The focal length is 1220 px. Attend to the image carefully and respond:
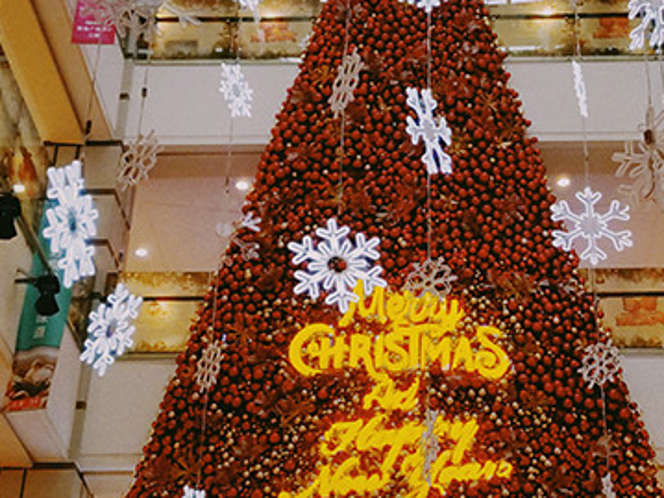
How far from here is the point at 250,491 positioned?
899 centimetres

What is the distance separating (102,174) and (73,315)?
5.26 feet

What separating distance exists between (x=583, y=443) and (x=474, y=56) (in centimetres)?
340

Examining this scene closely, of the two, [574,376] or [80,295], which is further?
[80,295]

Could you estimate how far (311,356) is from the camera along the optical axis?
30.1 feet

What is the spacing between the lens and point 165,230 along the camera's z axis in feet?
49.3

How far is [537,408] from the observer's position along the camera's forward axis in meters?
9.03

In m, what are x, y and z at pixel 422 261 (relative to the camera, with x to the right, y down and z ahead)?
(0.69, 0.10, 9.33)

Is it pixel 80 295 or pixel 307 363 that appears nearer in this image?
pixel 307 363

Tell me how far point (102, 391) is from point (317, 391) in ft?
14.1

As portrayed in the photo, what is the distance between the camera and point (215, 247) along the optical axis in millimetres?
14999

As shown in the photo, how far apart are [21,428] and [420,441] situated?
4.69 metres

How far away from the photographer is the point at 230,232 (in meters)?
9.78

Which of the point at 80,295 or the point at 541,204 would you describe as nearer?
the point at 541,204

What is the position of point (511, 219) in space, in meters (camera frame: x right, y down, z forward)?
(1.42, -0.23, 9.63)

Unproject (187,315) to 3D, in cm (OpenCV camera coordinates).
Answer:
(-152, 70, 1325)

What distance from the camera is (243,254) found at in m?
9.80

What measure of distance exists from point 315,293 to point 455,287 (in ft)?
3.53

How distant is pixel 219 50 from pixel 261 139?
1242 millimetres

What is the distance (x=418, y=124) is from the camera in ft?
31.7

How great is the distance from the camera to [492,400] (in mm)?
9051
